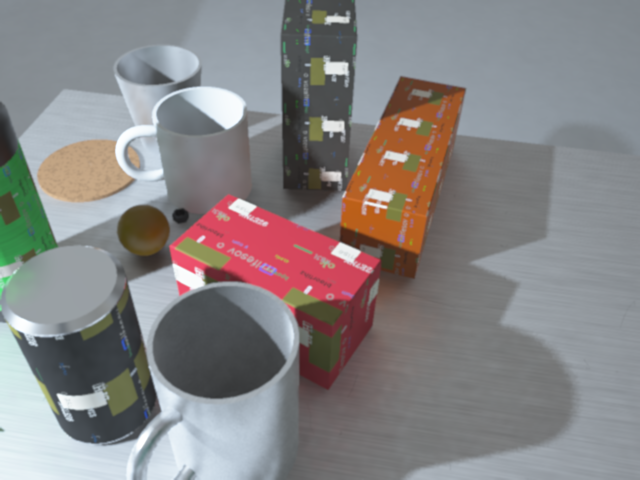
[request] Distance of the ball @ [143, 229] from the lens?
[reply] 49.7 centimeters
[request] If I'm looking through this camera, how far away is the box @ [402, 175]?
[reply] 50.1 centimeters
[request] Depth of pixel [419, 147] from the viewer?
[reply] 53.0 centimeters
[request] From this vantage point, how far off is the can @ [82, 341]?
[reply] 32.8 centimeters
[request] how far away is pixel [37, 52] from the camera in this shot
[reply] 229.1 centimeters
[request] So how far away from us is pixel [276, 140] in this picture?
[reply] 65.3 centimeters
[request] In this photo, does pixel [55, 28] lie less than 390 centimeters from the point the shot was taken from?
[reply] yes
